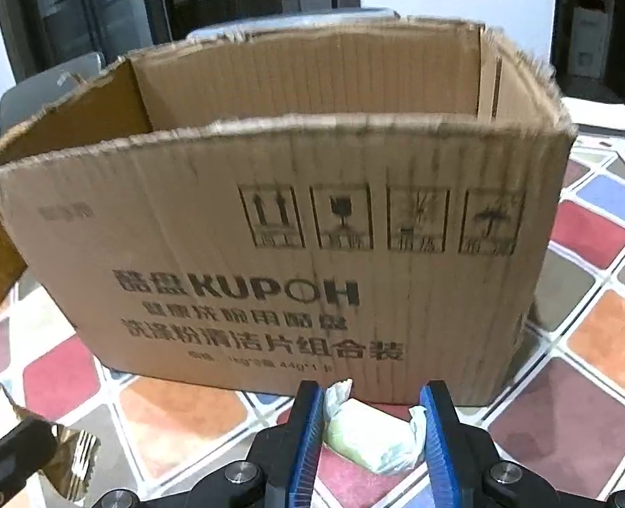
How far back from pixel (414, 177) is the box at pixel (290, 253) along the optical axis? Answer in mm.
28 mm
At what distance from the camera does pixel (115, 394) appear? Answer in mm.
228 mm
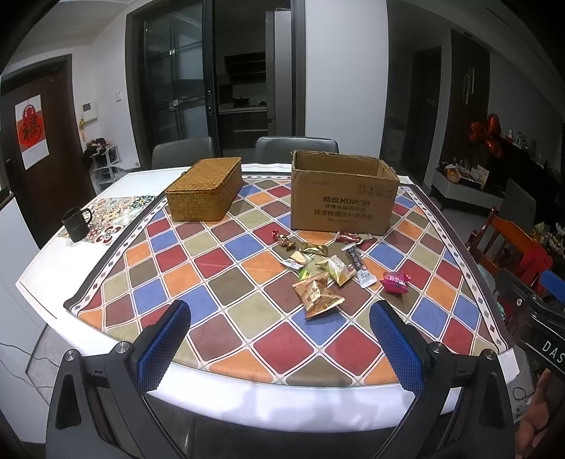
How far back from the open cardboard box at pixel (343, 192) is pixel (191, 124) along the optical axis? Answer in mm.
1158 mm
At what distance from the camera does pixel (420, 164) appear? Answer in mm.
2524 mm
